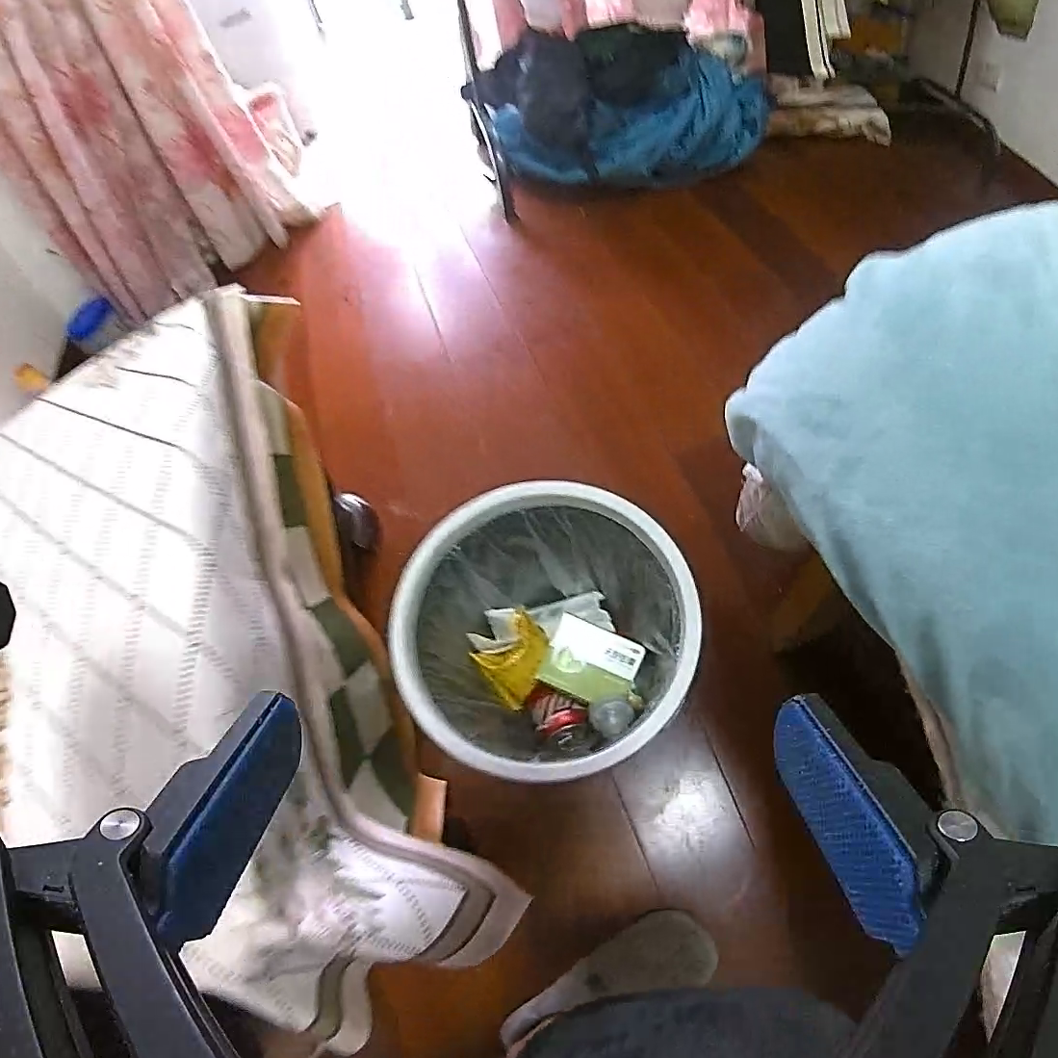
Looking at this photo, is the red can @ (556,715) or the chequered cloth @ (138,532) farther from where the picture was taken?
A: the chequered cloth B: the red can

B

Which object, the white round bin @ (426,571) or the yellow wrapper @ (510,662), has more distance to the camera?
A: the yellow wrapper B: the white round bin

A

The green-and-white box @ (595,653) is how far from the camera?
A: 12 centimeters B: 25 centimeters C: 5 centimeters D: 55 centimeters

D

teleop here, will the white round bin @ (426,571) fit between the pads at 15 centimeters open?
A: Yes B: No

B

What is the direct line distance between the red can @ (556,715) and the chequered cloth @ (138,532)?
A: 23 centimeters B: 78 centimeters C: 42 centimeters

C

